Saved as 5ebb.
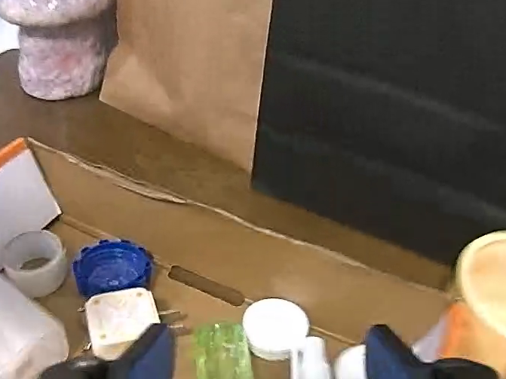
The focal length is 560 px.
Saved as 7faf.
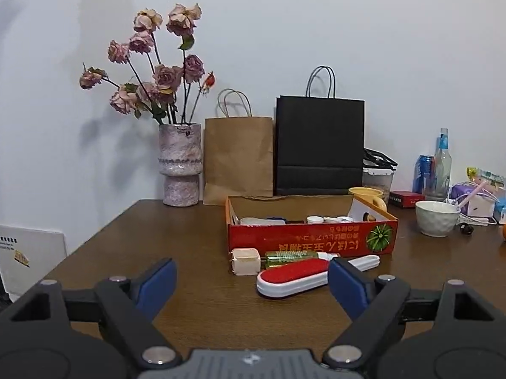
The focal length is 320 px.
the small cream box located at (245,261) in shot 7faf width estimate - 48 mm
